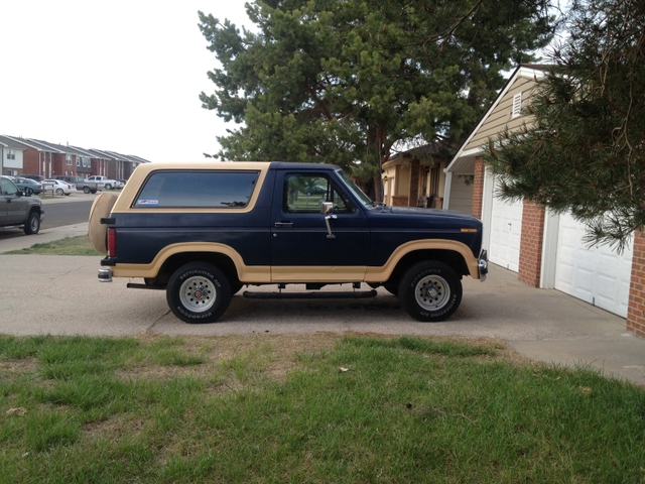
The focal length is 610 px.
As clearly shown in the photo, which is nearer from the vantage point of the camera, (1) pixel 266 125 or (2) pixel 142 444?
(2) pixel 142 444

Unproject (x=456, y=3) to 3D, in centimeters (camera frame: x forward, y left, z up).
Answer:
(482, -105, 187)

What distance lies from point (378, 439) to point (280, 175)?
4364 millimetres

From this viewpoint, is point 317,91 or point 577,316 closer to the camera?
point 577,316

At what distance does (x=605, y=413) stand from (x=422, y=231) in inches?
143

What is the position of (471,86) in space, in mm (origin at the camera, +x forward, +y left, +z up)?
(18797, -4561, 4778)

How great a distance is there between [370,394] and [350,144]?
1537cm

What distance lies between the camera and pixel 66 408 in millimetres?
4531

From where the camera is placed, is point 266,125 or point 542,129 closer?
point 542,129

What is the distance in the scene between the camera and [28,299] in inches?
350

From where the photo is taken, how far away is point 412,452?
3873mm

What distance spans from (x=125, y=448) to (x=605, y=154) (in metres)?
3.43

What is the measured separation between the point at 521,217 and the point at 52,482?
1026cm

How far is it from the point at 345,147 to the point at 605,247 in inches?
459

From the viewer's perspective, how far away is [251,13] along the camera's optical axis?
76.2ft

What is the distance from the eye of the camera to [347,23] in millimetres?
20391

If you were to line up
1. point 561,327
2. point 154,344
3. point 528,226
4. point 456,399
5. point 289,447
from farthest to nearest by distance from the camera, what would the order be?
point 528,226 → point 561,327 → point 154,344 → point 456,399 → point 289,447

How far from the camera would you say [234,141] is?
21156mm

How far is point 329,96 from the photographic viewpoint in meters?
19.0

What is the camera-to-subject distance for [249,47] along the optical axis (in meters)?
22.5

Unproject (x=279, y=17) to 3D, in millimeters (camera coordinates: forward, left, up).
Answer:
(19406, 1357, 7104)

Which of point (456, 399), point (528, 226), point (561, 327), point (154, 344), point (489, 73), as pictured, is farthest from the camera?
point (489, 73)

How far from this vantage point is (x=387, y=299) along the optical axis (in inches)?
368
